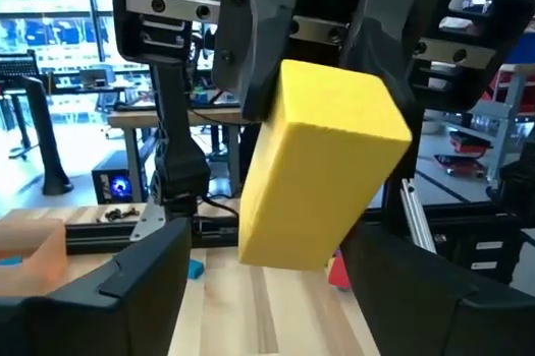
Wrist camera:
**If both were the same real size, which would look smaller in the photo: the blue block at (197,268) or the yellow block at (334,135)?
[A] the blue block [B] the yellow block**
A

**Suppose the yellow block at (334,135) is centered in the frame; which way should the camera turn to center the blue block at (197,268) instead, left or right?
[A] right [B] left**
B

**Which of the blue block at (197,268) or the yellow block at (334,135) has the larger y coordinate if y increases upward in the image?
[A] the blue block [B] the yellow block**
B

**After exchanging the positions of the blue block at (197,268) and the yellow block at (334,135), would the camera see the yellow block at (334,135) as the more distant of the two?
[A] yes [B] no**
A

